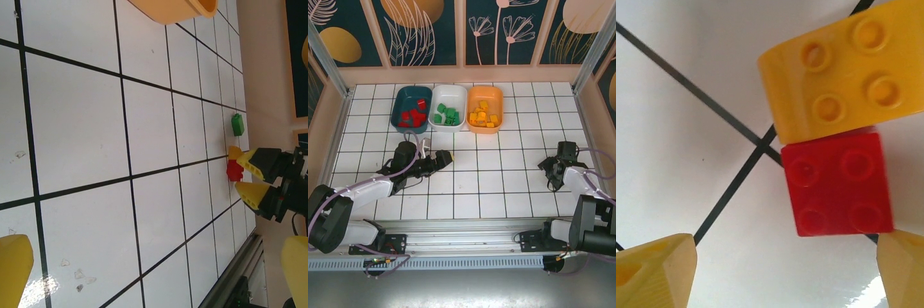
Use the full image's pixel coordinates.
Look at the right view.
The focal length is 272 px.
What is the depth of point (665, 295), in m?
0.072
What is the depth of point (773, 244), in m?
0.118
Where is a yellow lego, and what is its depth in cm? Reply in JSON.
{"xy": [861, 64], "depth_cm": 7.8}
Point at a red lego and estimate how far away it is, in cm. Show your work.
Pixel: (838, 181)
Edge pixels: (829, 136), (846, 234)
Size in pixels = sqrt((846 - 829)^2 + (234 - 136)^2) = 99 px
Real size: about 3.1 cm
Depth = focal length * real size / size in pixels = 272 * 3.1 / 99 = 8.5 cm
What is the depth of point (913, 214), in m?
0.098
